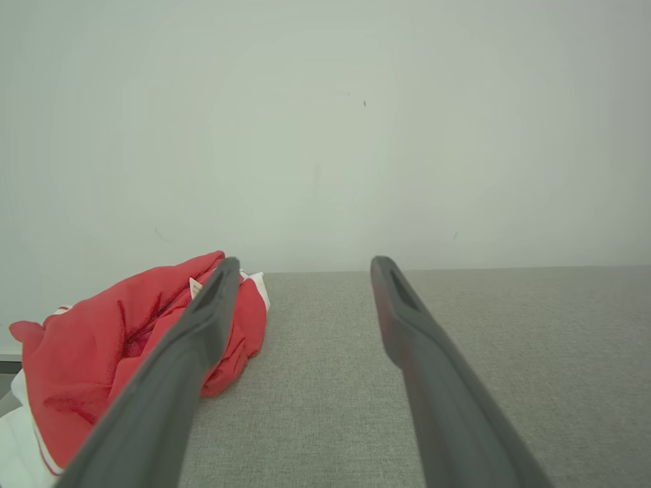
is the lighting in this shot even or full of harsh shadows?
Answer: soft and fairly even
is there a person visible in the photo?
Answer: no, there's nobody in view.
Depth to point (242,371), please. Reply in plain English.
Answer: Relative to the camera, point (242,371) sits at a depth of 11.7 in.
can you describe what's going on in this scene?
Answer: two grey gripper fingers reach in over a flat grey surface with a plain pale wall behind it. a crumpled piece of red and white fabric sits on the left, partly behind one of the fingers. the rest of the surface looks empty.
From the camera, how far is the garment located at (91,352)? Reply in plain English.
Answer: From the lens, the garment located at (91,352) is about 8.9 in away.
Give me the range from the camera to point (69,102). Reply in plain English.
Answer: From the lens, point (69,102) is about 22.1 in away.
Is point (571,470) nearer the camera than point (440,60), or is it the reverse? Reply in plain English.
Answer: Between point (571,470) and point (440,60), the one closer to the camera is point (571,470).
